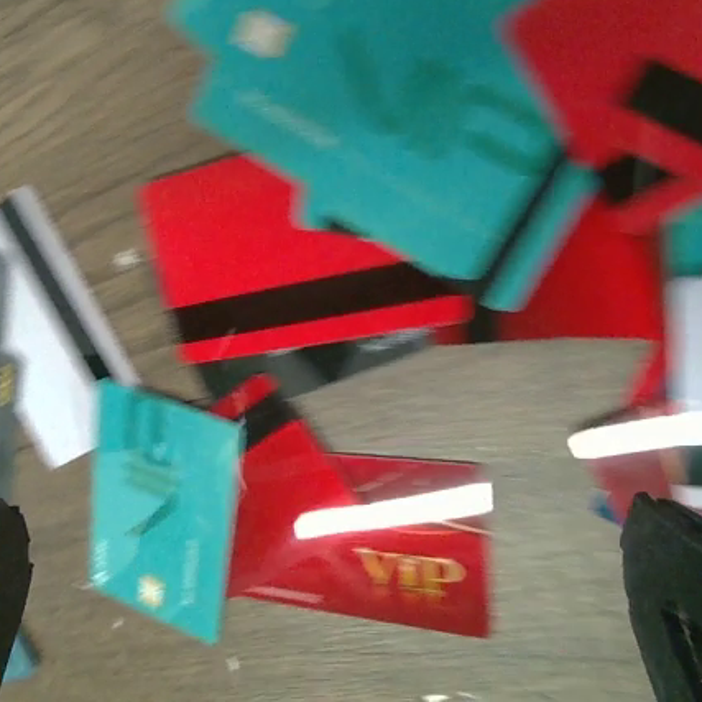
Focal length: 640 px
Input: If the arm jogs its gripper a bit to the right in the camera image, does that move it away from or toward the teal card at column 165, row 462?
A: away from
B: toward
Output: A: away from
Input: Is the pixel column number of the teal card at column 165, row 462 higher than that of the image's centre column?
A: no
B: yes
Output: A: no
